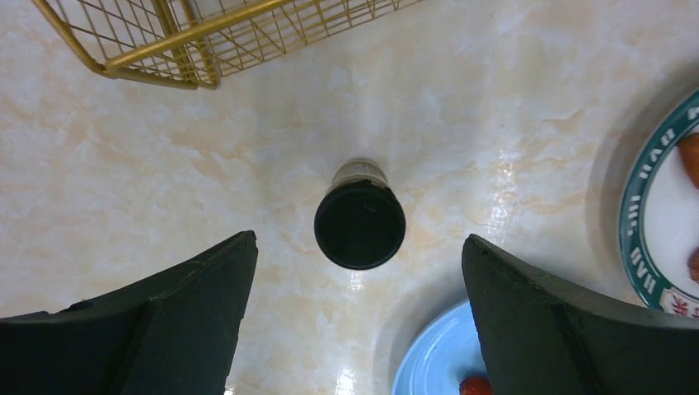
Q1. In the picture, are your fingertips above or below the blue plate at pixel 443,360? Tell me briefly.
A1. The fingertips appear above the blue plate at pixel 443,360 in the picture.

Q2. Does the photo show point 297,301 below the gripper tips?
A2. Yes.

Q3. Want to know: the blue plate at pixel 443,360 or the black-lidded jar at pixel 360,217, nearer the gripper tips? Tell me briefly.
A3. That would be the black-lidded jar.

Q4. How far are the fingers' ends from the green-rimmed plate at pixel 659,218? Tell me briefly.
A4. I estimate 23.6 cm.

